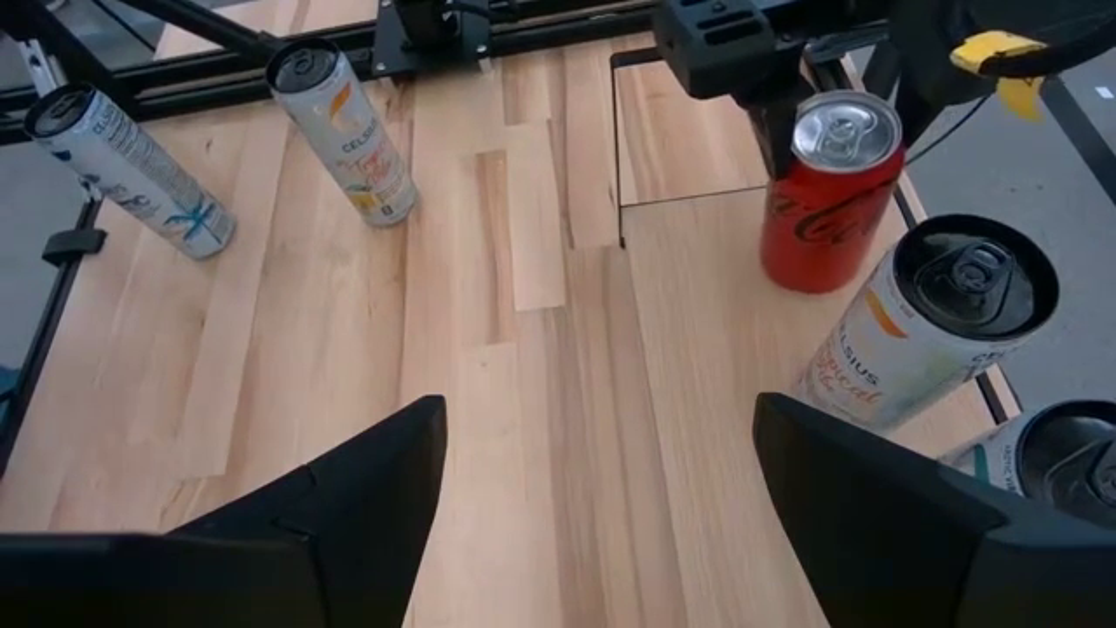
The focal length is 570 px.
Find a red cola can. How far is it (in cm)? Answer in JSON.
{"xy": [827, 203], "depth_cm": 29.1}
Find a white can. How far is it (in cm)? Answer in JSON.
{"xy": [954, 299], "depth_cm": 21.2}
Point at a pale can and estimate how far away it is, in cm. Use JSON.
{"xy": [1043, 456], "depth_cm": 18.6}
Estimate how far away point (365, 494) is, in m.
0.072
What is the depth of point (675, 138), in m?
0.521
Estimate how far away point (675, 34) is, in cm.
24.2
